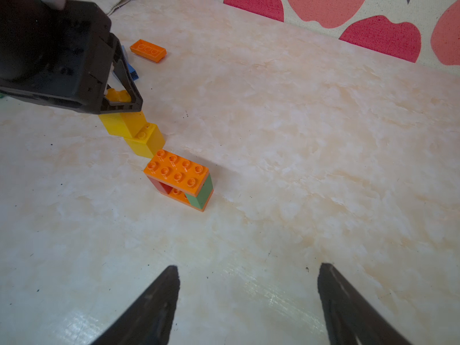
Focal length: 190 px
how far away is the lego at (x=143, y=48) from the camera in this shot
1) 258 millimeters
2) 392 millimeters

2) 392 millimeters

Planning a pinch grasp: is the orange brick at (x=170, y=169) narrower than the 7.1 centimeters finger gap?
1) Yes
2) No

1) Yes

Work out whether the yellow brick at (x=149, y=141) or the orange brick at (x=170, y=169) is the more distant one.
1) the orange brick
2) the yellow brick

2) the yellow brick

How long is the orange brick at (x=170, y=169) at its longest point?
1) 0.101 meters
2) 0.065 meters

2) 0.065 meters

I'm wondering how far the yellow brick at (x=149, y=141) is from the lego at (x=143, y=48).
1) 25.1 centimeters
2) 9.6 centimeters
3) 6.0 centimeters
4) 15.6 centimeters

1) 25.1 centimeters

